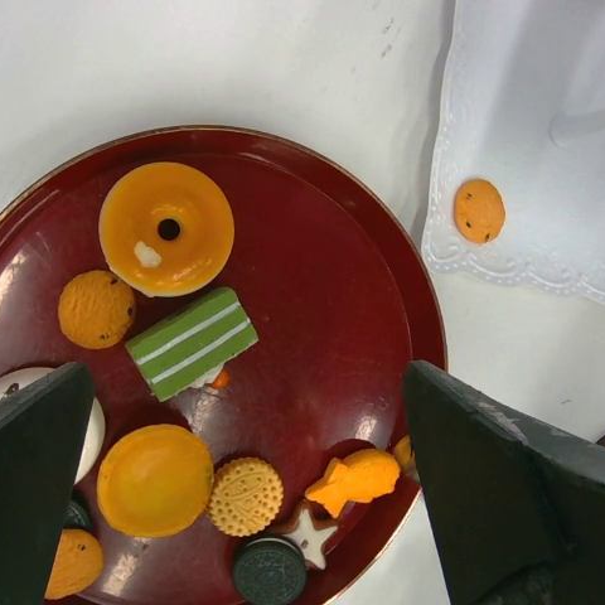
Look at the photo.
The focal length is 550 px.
<question>how far sideways is the orange fish-shaped sweet at (357,479) from the tool tip
In centimeters, please. Format: JSON Positive means right.</question>
<answer>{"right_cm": 6.8}</answer>
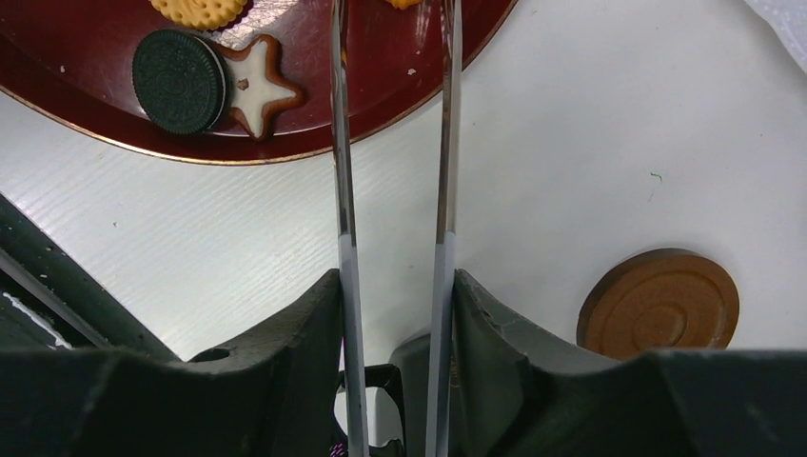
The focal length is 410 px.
<question>how far sideways is the red tray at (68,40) from the tool tip
In centimeters, please. Format: JSON Use signs: + is right.</question>
<answer>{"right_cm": -15.3}</answer>
